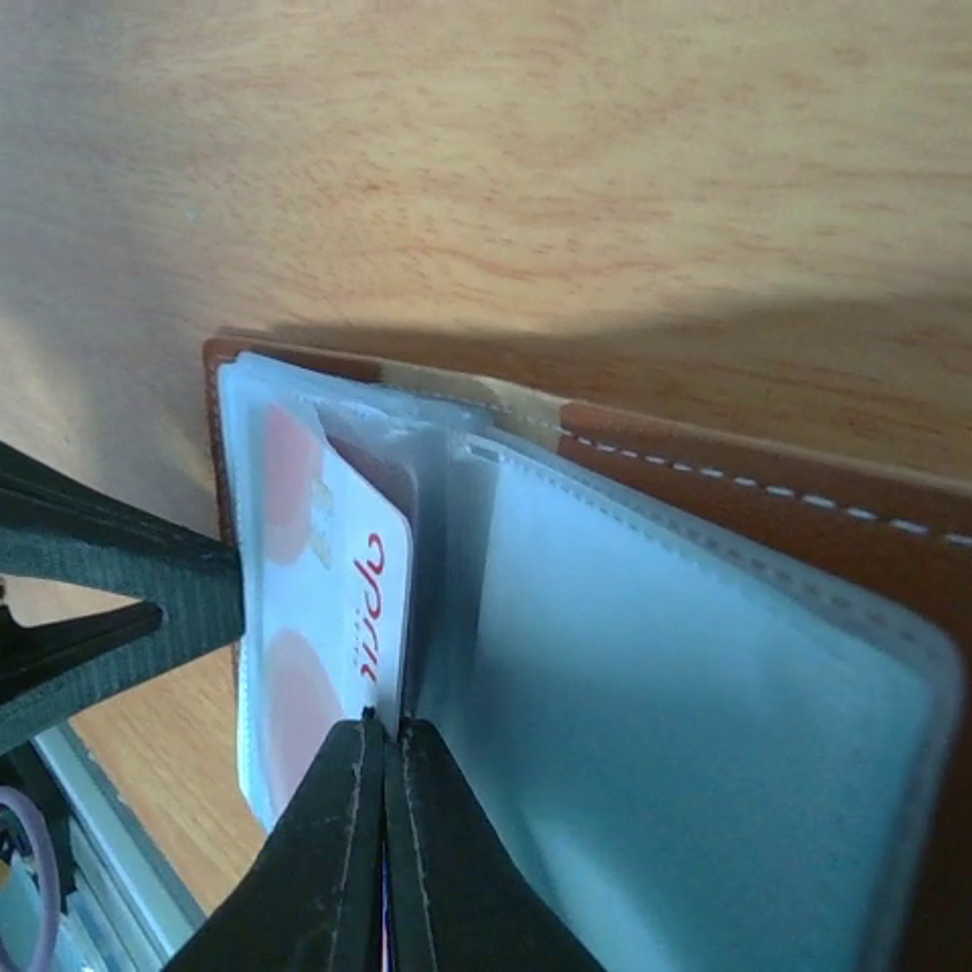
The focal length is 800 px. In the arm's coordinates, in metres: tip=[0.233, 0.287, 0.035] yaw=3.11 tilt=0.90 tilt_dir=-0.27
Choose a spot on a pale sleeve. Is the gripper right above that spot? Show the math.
Pale sleeve: at (649, 689)
Where the gripper would land: (400, 754)
Gap right in the picture ≈ 0.027 m
Gap up in the picture ≈ 0.016 m
Picture right, in the arm's axes = (cos(yaw), sin(yaw)) = (cos(3.11), sin(3.11)) = (-1.000, 0.032)
Picture up, in the arm's axes = (-sin(yaw), cos(yaw)) = (-0.032, -1.000)
Move = gap right × picture right + gap up × picture up = 0.027 × (-1.000, 0.032) + 0.016 × (-0.032, -1.000) = (-0.028, -0.015) m
Target = tip + move = (0.233, 0.287) + (-0.028, -0.015) = (0.205, 0.272) m
Distance to move = √((-0.028)² + (-0.015)²) = 0.032 m
Lined up (within 0.02 m)? 0.032 ≥ 0.02, so no
